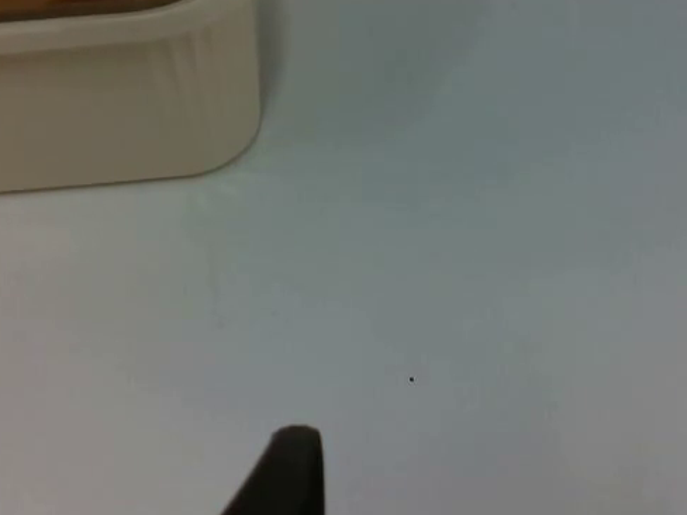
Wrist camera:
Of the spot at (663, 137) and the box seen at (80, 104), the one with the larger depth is the spot at (663, 137).
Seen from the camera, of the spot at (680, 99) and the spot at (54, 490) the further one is the spot at (680, 99).
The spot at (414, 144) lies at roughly 0.573 m from the camera.
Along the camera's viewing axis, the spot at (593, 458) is 0.423 m out.
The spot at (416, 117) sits 0.591 m from the camera.
